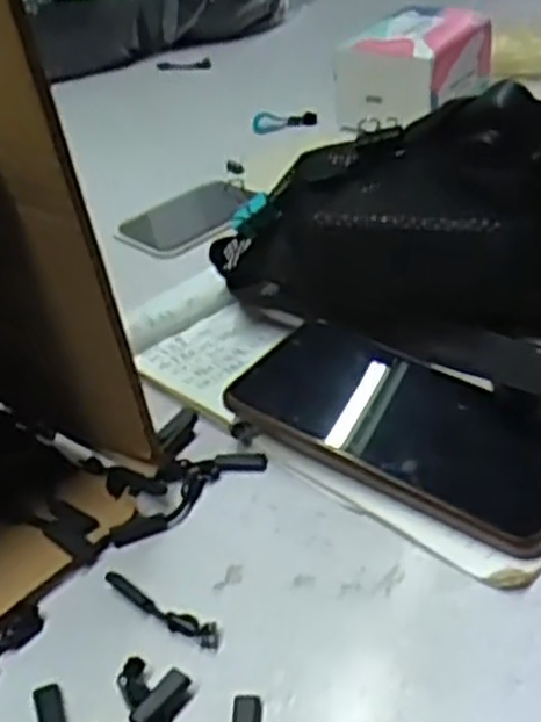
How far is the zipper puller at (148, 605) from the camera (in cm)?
34.6
